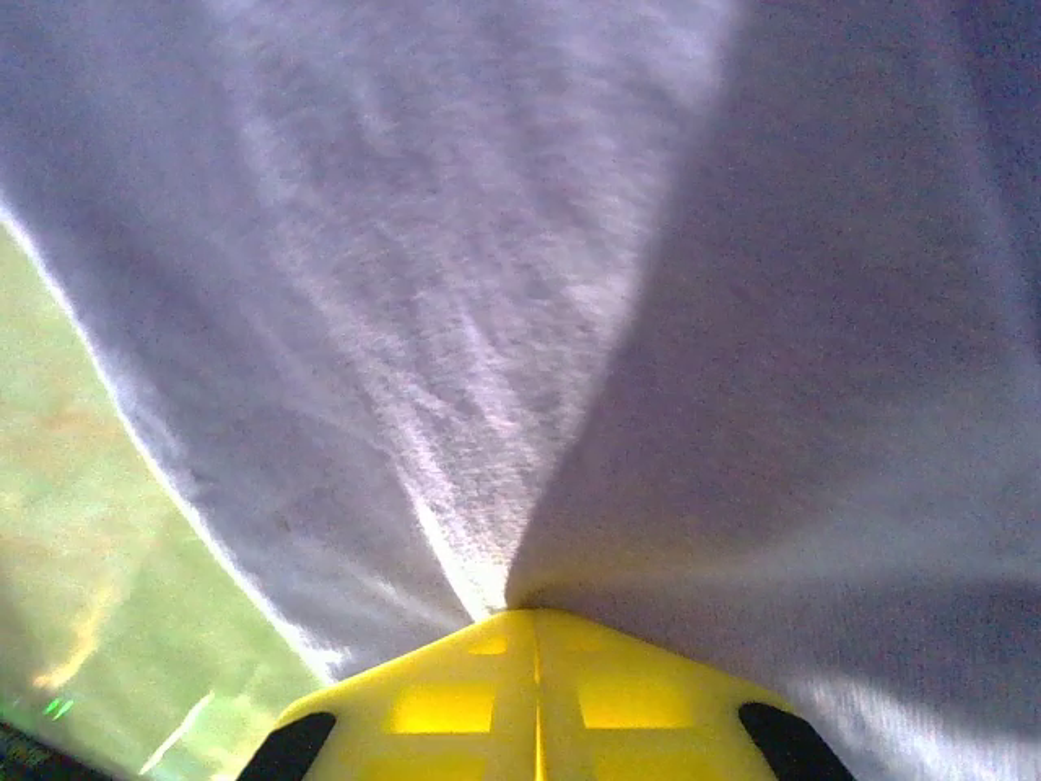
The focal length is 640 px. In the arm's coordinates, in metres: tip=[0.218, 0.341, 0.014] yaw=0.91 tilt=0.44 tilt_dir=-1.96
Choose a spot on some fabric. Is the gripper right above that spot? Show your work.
Fabric: at (537, 326)
Going straight down, the gripper lands at: (540, 632)
Error right in the image ≈ 0.000 m
Error up in the image ≈ 0.051 m
Image right, in the arm's axes = (cos(yaw), sin(yaw)) = (cos(0.91), sin(0.91)) = (0.614, 0.790)
Image up, in the arm's axes = (-sin(yaw), cos(yaw)) = (-0.790, 0.614)
Move = error right * image right + error up * image up = 0.000 * (0.614, 0.790) + 0.051 * (-0.790, 0.614) = (-0.040, 0.031) m
Goal = tip + move = (0.218, 0.341) + (-0.040, 0.031) = (0.178, 0.372) m
Distance to move = sqrt((-0.040)^2 + 0.031^2) = 0.051 m
Lined up (within 0.02 m)? 0.051 >= 0.02, so no
